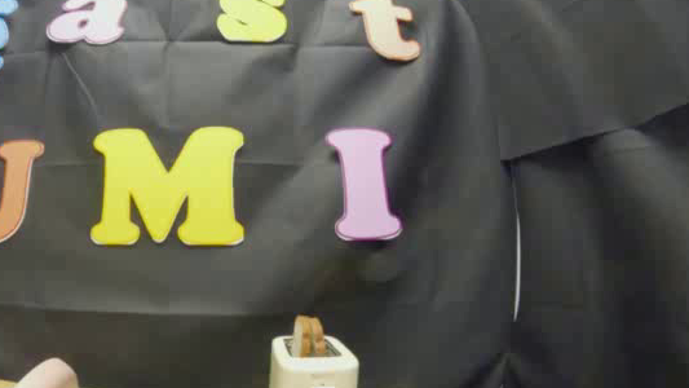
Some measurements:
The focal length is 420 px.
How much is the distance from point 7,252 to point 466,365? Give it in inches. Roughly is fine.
48 inches

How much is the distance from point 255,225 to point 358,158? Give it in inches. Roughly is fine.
13 inches

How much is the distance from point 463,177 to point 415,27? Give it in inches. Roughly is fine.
21 inches

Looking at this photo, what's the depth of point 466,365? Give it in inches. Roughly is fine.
39 inches

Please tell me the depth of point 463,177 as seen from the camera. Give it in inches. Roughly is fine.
44 inches

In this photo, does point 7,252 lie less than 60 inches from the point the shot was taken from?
yes

